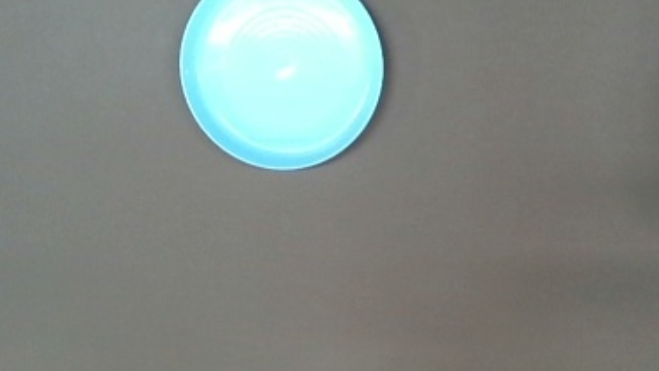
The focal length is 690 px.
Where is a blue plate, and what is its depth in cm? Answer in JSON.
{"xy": [281, 47], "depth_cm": 62.8}
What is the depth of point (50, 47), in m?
0.64
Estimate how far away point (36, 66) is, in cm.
64.5
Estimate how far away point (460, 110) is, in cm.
64.2
